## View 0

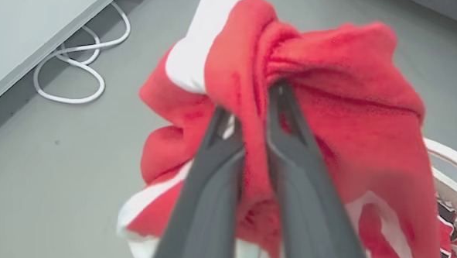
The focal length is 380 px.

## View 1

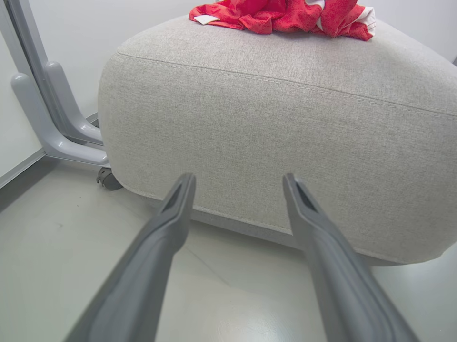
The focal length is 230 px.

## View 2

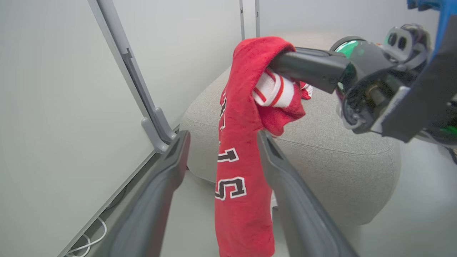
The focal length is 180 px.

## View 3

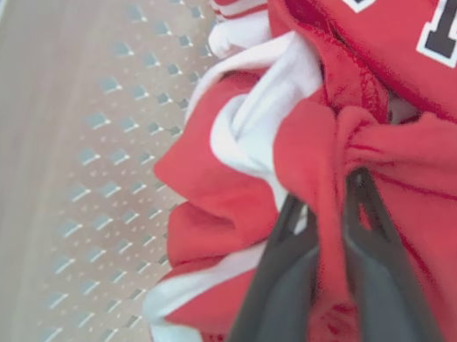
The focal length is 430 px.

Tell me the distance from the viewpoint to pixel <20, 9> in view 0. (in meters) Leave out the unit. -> 0.552
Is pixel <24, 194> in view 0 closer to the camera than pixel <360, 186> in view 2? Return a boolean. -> false
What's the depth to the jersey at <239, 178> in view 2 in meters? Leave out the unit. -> 0.158
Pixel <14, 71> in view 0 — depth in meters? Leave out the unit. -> 0.606
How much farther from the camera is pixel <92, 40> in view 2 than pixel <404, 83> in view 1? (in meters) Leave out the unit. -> 0.266
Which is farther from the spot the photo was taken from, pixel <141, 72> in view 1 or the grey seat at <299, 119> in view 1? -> pixel <141, 72> in view 1
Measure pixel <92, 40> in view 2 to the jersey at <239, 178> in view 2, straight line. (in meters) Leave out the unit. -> 0.612
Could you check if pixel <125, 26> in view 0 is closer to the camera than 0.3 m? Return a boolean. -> false
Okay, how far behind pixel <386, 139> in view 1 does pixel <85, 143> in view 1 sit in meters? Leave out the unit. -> 0.378
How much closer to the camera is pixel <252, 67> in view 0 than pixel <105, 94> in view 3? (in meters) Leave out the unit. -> 0.089
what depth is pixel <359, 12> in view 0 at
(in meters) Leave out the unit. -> 0.566
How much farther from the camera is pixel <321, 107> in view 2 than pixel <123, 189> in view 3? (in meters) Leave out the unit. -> 0.206
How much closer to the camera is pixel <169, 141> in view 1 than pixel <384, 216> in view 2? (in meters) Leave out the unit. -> 0.209
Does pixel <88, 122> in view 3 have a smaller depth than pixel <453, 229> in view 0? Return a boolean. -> true
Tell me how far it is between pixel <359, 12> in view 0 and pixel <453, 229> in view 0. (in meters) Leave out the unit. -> 0.356
